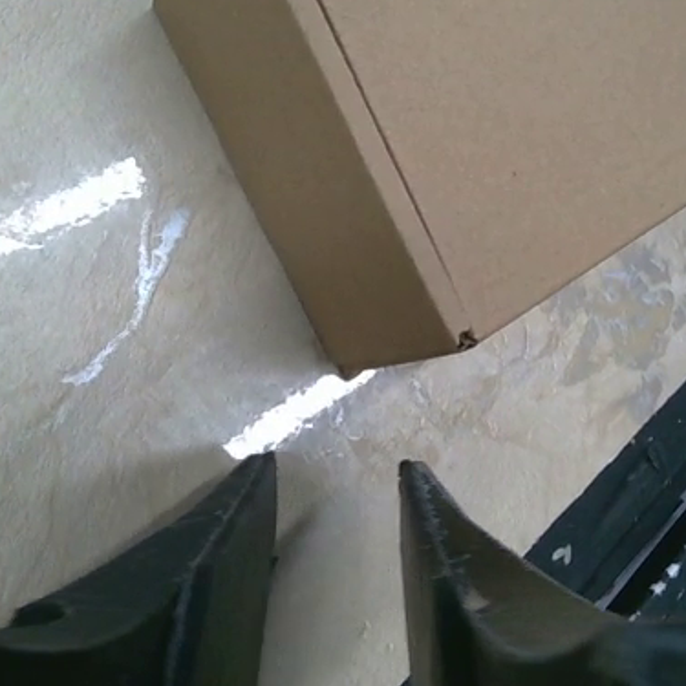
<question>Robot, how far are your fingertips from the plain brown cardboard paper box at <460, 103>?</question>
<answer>Something like 3.0 inches.</answer>
